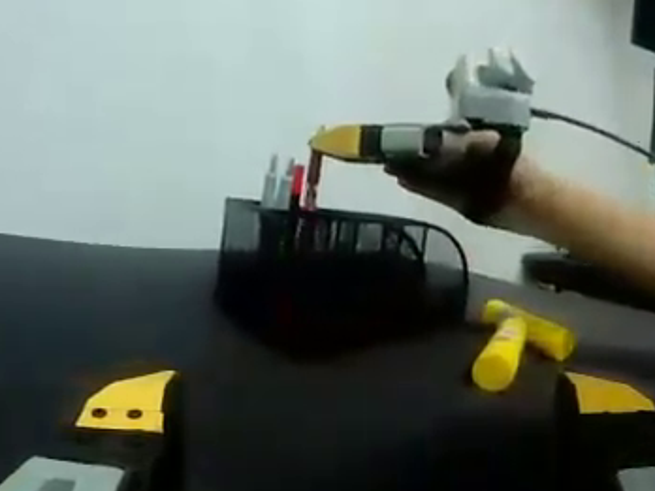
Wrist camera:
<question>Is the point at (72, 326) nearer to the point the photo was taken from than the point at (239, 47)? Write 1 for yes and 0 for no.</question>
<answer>1</answer>
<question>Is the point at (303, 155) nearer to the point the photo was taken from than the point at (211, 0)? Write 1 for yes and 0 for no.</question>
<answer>0</answer>
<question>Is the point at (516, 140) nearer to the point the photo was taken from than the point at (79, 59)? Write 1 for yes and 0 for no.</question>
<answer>1</answer>
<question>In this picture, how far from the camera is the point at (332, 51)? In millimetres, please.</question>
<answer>690 mm.</answer>
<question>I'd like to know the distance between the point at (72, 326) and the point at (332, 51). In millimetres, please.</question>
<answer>648 mm.</answer>
